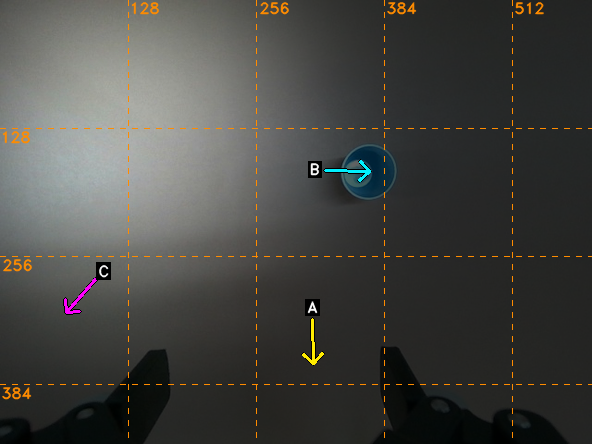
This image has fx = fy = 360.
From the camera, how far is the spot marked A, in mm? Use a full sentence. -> The distance from the camera to the spot marked A is 658 mm.
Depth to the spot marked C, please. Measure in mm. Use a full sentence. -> The camera is separated from the spot marked C by 657 mm.
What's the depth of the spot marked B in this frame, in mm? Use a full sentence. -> From the viewpoint of this photo, the spot marked B is 605 mm away.
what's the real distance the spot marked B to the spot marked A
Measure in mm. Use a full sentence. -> A string stretched from the spot marked B to the spot marked A would measure 362 mm.
